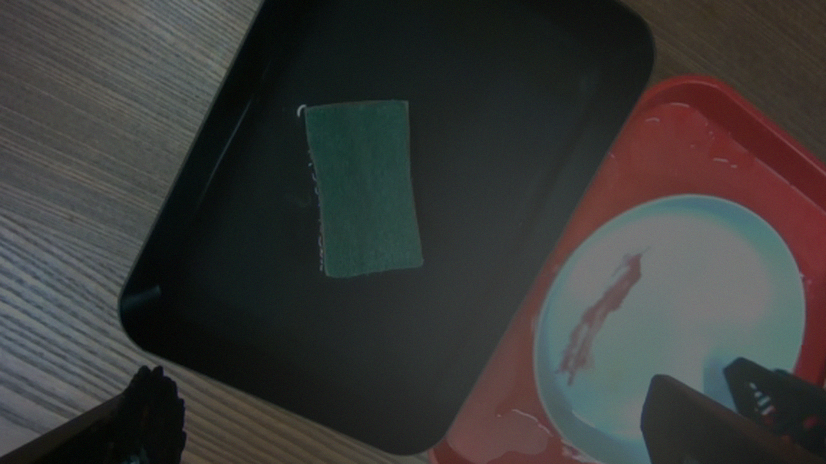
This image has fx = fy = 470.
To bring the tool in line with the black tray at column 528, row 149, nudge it right.
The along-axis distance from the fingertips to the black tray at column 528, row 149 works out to 20.5 cm.
